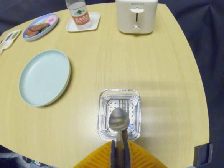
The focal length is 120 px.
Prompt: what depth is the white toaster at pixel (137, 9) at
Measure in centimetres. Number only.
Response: 28.2

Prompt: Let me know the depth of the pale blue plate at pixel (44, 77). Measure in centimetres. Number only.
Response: 37.9

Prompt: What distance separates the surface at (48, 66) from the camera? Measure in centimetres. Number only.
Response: 39.3

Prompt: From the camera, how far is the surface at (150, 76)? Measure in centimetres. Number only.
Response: 34.7

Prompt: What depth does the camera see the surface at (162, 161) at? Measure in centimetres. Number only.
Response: 24.4

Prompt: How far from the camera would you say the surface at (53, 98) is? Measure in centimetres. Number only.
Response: 32.4

